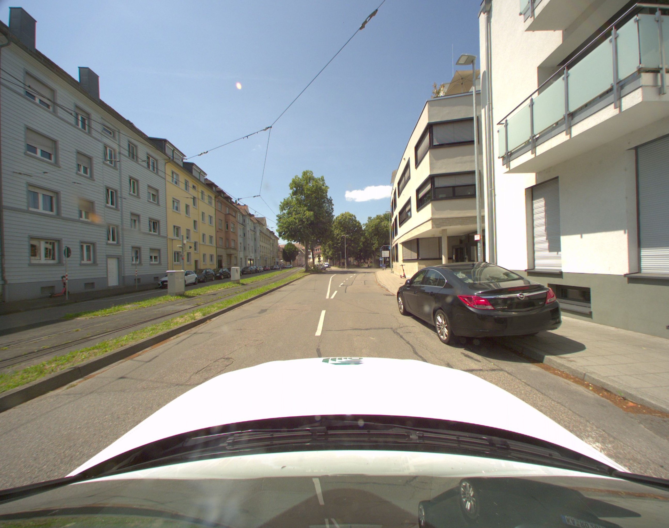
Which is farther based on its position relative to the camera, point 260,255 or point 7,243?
point 260,255

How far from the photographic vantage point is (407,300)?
6735 millimetres

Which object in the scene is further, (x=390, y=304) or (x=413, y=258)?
(x=413, y=258)

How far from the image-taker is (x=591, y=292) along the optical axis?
17.9 ft

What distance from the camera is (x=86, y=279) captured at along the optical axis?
17.2 metres

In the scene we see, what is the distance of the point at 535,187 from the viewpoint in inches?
281

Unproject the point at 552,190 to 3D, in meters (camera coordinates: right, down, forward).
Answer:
(5.59, -1.88, 6.56)

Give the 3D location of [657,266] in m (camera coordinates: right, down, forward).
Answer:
(5.72, 0.08, 4.50)

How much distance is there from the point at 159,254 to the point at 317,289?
20.1m

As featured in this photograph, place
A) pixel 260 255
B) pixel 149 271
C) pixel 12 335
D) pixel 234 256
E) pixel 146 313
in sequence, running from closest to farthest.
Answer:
pixel 12 335
pixel 146 313
pixel 149 271
pixel 234 256
pixel 260 255

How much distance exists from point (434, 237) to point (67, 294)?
2374 centimetres

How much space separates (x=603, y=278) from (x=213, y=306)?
11266mm

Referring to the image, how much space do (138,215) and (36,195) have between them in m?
8.19

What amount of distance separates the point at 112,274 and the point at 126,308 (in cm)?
1438

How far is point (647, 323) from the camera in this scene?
14.8 ft

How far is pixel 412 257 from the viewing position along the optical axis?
2191cm

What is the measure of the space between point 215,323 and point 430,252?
17.3 m

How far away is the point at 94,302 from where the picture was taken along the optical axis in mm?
13296

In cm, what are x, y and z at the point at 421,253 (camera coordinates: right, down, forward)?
(675, -77, 2052)

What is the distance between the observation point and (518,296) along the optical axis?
3953mm

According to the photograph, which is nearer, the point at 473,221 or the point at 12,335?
the point at 12,335

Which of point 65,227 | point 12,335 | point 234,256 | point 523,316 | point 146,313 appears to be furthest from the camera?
point 234,256

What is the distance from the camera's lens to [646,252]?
15.3 ft
